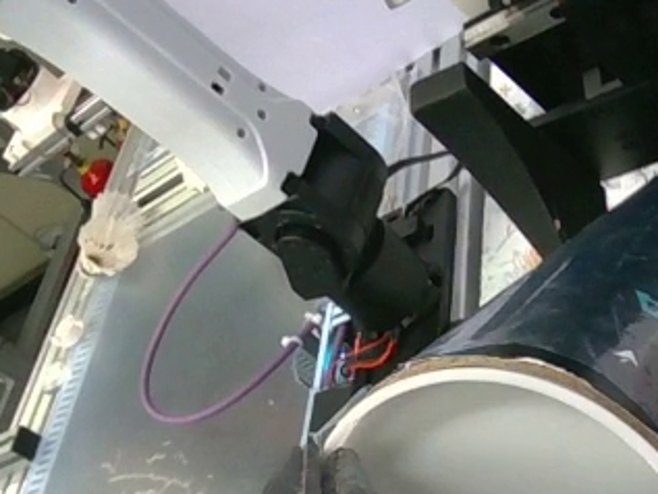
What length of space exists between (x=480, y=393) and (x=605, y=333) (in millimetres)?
23

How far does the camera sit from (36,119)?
1.50 meters

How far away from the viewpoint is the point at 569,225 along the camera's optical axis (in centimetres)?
29.9

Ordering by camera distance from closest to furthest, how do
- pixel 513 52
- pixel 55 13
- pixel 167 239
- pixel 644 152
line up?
pixel 513 52, pixel 644 152, pixel 55 13, pixel 167 239

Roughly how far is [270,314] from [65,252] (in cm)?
243.3

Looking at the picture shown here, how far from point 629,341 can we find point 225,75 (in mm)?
397

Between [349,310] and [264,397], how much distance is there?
0.13m

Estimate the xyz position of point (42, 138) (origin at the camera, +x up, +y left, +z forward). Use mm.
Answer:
(175, 468, 1493)

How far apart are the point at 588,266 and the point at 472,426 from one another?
1.99 inches

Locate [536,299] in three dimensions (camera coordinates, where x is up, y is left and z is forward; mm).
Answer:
(-9, -35, 152)

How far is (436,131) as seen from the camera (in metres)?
0.28

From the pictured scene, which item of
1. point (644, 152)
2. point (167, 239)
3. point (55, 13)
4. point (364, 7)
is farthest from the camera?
point (167, 239)

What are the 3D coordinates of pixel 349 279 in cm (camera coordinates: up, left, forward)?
(-2.1, -1.3, 56.7)

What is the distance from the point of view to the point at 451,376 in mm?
127

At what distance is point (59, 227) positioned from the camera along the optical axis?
10.921 ft

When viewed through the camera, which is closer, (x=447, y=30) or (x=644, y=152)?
(x=644, y=152)

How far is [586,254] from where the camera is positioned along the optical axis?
0.589 feet

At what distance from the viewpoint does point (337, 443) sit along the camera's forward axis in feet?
0.45

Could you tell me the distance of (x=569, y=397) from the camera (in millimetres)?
120

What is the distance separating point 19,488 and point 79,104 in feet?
2.47

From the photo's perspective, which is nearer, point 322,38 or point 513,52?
point 513,52

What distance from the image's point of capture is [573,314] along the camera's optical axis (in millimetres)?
145

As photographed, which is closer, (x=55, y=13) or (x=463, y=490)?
(x=463, y=490)
